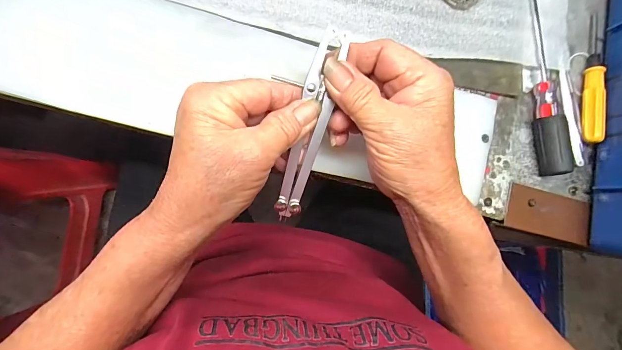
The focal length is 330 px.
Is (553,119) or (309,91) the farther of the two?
(553,119)

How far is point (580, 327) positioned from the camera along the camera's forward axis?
108.7 centimetres

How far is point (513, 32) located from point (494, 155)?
0.108 meters

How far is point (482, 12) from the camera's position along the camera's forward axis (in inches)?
11.36

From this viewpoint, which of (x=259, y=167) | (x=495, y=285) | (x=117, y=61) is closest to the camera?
(x=259, y=167)

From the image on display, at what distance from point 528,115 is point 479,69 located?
2.43 inches

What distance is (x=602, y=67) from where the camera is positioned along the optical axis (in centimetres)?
29.9

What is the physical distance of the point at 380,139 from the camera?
0.179 metres

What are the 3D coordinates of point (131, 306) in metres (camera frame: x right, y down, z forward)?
(-0.095, 0.069, 0.170)

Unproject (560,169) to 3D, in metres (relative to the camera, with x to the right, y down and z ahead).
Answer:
(0.208, -0.004, 0.280)

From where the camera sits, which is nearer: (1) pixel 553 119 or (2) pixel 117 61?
(2) pixel 117 61

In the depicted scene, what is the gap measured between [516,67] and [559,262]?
955 millimetres

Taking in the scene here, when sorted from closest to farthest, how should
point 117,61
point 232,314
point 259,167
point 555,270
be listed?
point 259,167, point 232,314, point 117,61, point 555,270

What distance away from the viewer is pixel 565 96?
30.5cm

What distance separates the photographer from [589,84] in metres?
0.304

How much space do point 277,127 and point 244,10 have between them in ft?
0.396

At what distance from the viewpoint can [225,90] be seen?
16.8cm

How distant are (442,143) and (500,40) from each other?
0.175 metres

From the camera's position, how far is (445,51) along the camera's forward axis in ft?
0.906

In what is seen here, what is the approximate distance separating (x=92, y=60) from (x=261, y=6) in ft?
0.444

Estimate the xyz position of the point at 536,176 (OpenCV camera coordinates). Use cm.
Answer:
(19.8, 0.1, 29.5)

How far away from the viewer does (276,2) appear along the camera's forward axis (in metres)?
0.251

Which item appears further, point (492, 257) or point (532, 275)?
point (532, 275)
